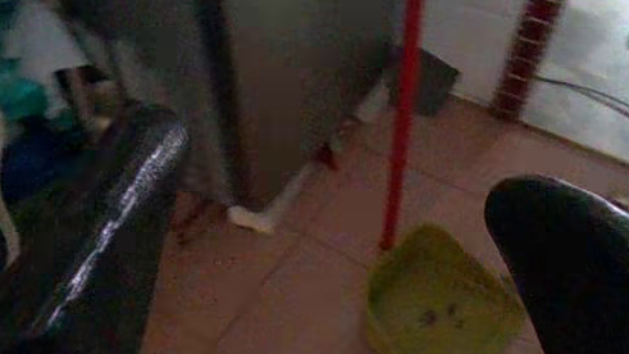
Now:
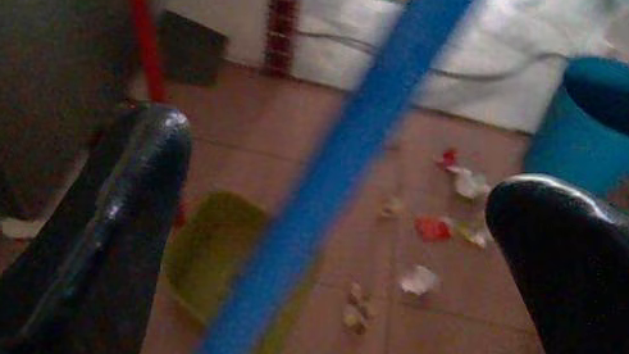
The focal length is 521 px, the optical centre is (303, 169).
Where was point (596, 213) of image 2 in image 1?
on the gripper
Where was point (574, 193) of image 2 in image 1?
on the gripper
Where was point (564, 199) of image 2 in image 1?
on the gripper
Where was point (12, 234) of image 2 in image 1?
[235, 220]
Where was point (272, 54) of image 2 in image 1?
[503, 96]
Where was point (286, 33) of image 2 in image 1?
[525, 77]
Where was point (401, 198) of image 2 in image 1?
out of view
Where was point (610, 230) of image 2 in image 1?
on the gripper
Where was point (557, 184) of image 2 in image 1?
on the gripper
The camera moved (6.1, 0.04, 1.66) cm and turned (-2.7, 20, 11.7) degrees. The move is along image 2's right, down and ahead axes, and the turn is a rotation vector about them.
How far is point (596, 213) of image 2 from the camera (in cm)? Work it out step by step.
In image 1: it moves with the camera, so can't triangulate
Depth by eye ≈ 7.8 cm
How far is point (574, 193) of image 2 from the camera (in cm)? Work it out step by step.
In image 1: it moves with the camera, so can't triangulate
Depth by eye ≈ 8.5 cm
